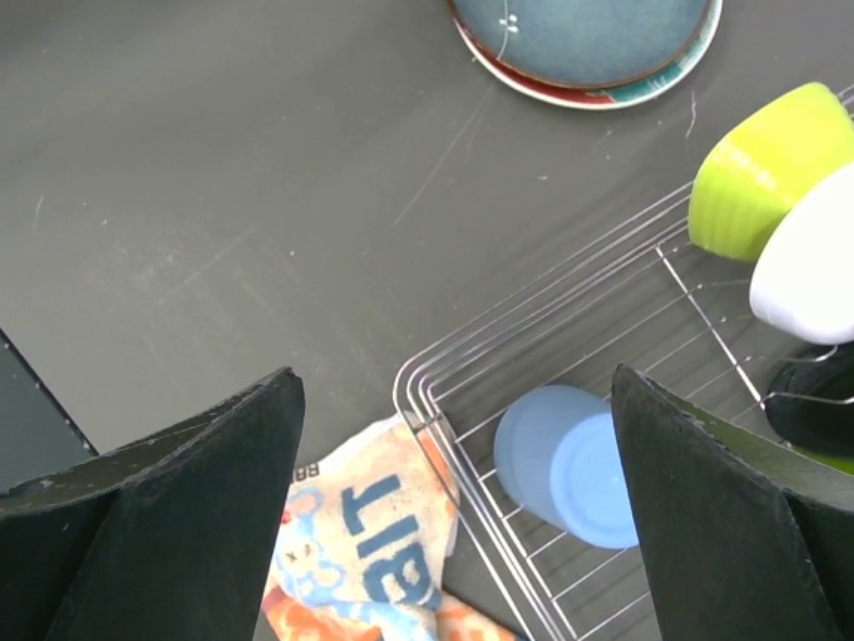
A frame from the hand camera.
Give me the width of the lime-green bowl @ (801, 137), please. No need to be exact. Approximately 5 cm
